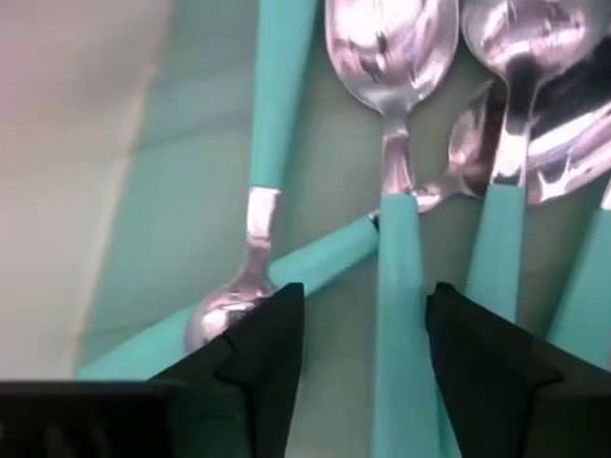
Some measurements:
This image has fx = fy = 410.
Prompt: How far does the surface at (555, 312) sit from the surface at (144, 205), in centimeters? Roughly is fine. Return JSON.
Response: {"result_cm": 13}

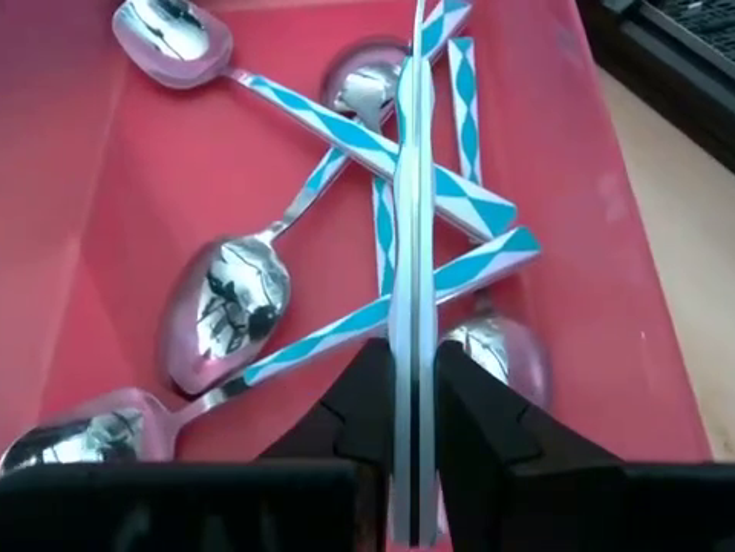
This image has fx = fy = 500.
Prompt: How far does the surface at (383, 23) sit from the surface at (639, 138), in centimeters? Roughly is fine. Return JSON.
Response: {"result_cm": 12}

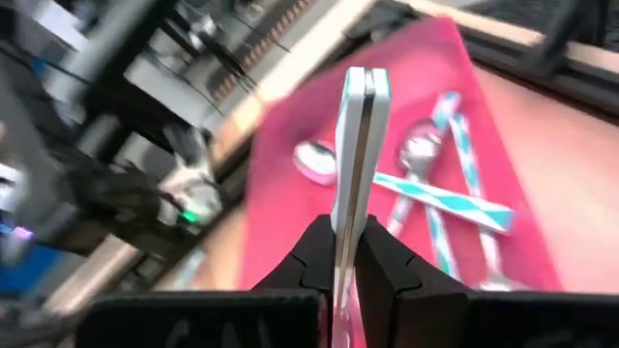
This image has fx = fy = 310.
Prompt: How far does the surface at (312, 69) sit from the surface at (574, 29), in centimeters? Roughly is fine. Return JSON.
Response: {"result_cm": 25}

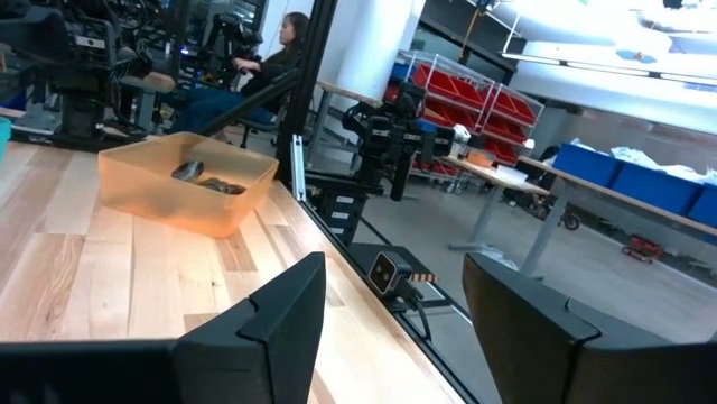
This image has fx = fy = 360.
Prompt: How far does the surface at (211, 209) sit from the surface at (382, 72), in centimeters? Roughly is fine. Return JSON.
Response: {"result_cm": 453}

